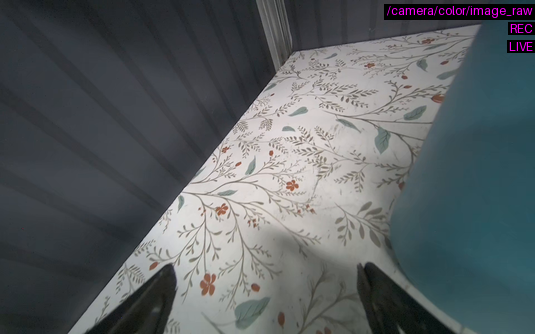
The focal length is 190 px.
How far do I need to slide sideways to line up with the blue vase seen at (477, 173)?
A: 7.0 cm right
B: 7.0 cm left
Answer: A
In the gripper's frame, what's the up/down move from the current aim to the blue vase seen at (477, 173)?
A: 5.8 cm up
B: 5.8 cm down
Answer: A
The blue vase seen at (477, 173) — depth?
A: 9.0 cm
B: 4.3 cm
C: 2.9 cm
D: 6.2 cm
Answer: D
